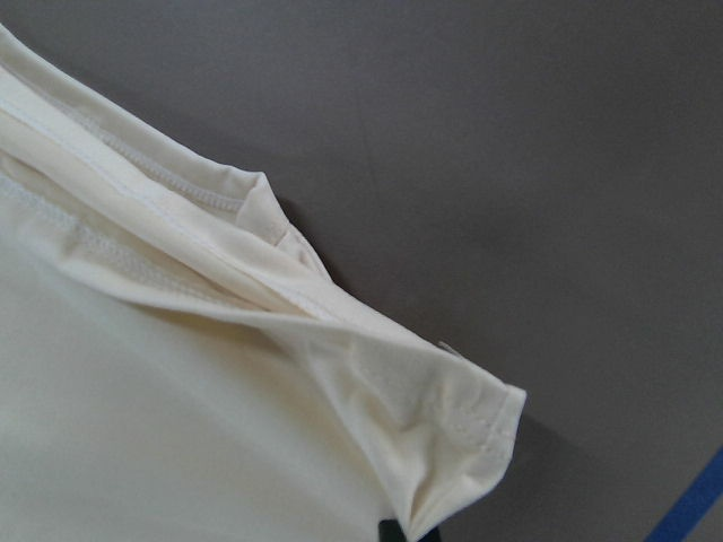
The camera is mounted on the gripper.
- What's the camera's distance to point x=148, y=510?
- roughly 20.8 cm
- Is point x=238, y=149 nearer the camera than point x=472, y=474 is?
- nope
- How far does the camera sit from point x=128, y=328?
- roughly 20.0 cm
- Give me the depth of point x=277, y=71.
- roughly 20.0 cm
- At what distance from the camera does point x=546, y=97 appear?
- roughly 18.4 cm
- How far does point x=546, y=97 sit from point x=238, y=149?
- roughly 11.6 cm
